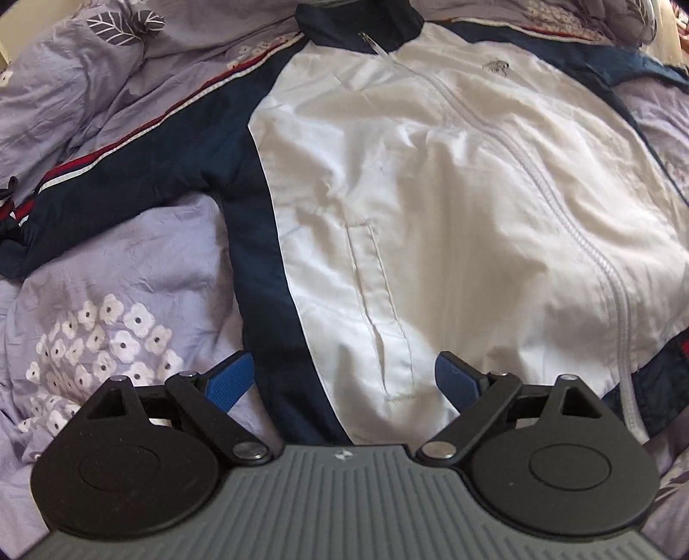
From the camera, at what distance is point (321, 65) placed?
0.340m

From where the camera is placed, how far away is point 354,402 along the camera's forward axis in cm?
15.6

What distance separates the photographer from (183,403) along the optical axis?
7.6 cm

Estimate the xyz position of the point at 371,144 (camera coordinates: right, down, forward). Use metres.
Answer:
(0.020, -0.118, 0.260)

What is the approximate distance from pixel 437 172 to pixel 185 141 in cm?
28.2

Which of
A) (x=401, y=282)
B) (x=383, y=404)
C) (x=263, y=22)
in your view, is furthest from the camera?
(x=263, y=22)

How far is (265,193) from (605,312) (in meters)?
0.276

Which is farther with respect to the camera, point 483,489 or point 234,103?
point 234,103

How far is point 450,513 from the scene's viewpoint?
42 mm

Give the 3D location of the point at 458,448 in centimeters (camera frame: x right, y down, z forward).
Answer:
(2.4, 3.7, 6.1)

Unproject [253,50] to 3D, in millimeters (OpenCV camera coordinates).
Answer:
(-152, -369, 398)

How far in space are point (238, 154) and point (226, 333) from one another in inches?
7.05

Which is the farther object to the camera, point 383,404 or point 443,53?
point 443,53

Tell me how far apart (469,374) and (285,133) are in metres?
0.273

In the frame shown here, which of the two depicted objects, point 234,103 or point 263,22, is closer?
point 234,103

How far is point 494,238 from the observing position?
171 millimetres

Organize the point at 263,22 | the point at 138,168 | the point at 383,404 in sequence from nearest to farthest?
the point at 383,404, the point at 138,168, the point at 263,22

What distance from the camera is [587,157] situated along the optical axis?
194mm

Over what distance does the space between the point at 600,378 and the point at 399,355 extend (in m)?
0.127

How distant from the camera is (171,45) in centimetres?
33.4

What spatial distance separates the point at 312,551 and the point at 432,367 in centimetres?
13.5

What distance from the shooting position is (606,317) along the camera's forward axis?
0.139 m

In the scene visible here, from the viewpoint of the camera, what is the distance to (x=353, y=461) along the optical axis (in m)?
0.058
